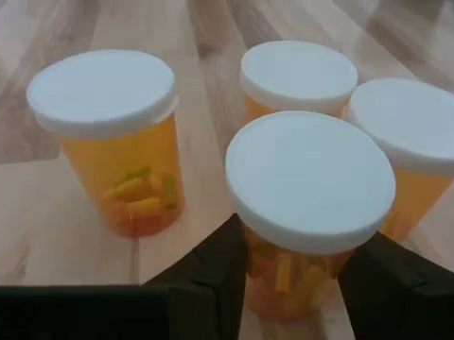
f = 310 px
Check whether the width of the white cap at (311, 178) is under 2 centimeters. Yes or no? No.
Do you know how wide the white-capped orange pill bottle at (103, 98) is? roughly 4.3 centimeters
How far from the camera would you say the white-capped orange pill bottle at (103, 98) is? Estimated at 9.4 centimeters.
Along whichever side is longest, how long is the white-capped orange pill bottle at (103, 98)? 7.4 centimeters, roughly.
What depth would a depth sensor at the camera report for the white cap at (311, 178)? Estimated at 7.5 centimeters.
